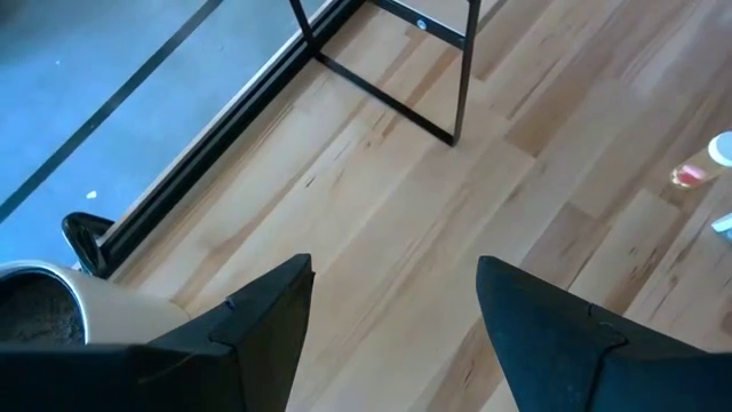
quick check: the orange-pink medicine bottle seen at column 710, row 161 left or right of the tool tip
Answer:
right
